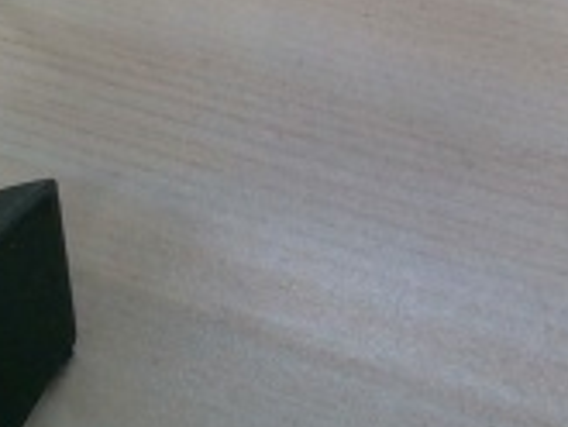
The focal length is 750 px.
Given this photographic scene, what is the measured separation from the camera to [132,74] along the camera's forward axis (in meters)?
0.118

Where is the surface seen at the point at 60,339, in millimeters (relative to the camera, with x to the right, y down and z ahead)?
(-26, 15, 93)

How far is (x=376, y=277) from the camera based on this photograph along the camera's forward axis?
10.1cm

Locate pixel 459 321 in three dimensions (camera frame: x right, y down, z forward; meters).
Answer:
(0.023, 0.014, 0.098)

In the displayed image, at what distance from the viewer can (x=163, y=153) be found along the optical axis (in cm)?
11.2

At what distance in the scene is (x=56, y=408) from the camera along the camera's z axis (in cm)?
9.7

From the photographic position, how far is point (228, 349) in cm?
9.8

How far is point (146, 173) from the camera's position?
0.110 meters

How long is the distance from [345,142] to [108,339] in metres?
0.043

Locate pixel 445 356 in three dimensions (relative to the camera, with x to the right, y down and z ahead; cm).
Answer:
(2.1, 1.8, 9.6)

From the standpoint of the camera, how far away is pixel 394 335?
97 millimetres

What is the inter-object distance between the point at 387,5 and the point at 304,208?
40 mm

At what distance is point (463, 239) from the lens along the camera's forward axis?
0.103 metres

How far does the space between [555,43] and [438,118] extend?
0.98 inches

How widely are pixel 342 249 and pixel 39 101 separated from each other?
0.053m

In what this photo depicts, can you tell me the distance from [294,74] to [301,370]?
0.152ft

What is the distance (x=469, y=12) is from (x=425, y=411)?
0.065 meters

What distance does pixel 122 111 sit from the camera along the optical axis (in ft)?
0.379
